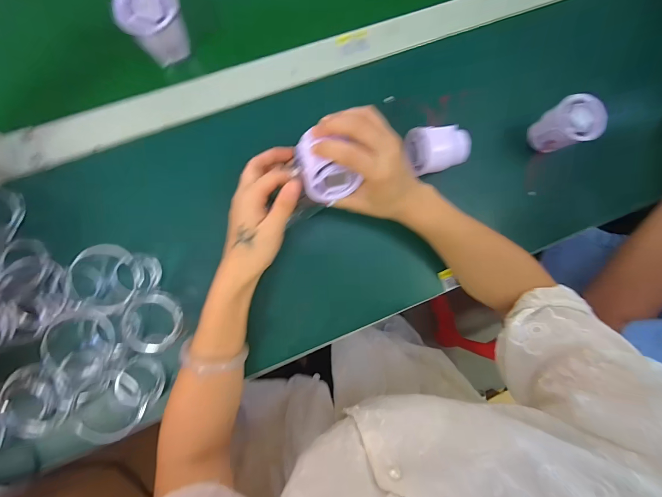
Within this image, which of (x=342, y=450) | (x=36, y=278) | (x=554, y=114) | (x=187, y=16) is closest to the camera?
(x=342, y=450)

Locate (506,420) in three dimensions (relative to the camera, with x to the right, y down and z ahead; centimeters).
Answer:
(13.9, 13.5, 24.0)

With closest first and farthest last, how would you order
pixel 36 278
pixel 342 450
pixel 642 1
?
1. pixel 342 450
2. pixel 36 278
3. pixel 642 1

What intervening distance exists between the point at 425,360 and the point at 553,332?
21.4 centimetres

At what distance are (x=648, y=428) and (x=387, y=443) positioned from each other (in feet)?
0.568

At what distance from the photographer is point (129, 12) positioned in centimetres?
29.9

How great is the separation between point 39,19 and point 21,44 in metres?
0.058

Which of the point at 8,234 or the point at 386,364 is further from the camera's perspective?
the point at 386,364

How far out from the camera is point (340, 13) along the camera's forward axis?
29.93 inches

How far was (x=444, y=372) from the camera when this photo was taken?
45.8 centimetres

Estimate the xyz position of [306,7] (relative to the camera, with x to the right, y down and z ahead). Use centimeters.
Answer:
(-6.1, -60.2, 76.0)

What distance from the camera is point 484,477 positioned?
209 millimetres

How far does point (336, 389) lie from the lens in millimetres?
445

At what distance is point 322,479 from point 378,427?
64 millimetres

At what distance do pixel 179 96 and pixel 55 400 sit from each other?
35.3cm

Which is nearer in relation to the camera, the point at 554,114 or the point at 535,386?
the point at 535,386

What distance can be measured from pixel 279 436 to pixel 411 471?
24.0cm

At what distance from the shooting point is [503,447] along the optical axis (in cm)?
21.7

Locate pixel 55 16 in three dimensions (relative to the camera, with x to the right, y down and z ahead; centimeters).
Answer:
(-50.5, -42.5, 55.7)

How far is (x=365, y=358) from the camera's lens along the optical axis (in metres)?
0.465

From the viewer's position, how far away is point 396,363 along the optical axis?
45.7cm

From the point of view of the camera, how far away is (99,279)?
12.96 inches

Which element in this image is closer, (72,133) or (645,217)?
(72,133)
